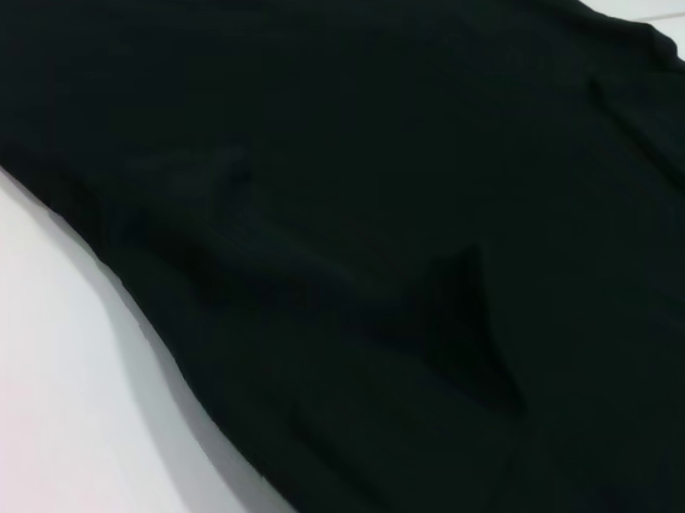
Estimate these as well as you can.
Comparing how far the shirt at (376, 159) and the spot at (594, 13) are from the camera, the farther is the spot at (594, 13).
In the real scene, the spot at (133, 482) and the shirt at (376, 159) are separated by two hundred twenty-one millimetres, point to point.
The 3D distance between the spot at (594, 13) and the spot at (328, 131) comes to three hundred sixteen millimetres.
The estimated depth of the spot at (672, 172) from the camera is four hundred forty-two millimetres.
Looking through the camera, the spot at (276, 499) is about two hundred twenty-seven millimetres away.
